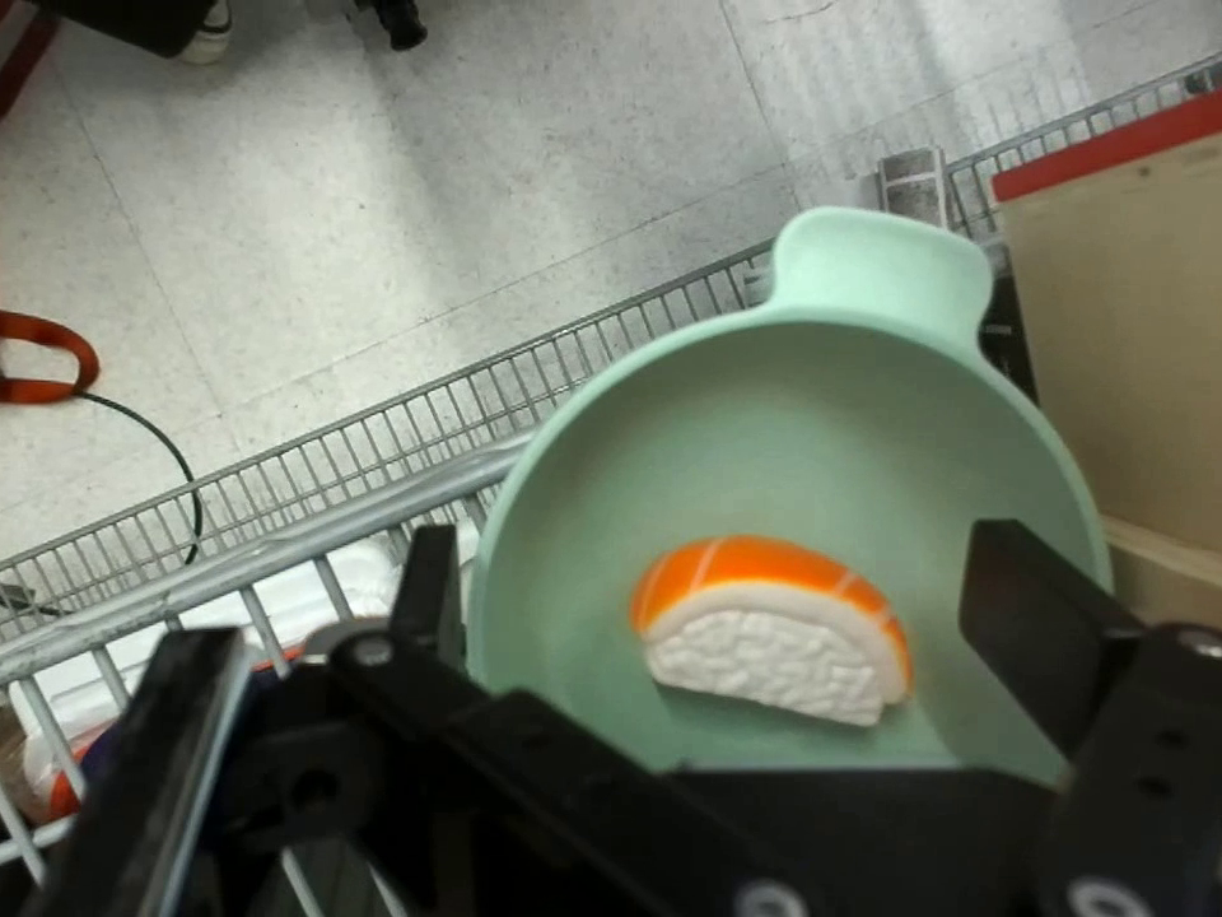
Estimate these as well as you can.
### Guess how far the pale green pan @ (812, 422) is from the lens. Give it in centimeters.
Around 18.4 centimeters

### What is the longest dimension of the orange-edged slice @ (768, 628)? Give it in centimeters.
Around 5.6 centimeters

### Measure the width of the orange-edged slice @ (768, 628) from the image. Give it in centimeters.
Around 3.4 centimeters

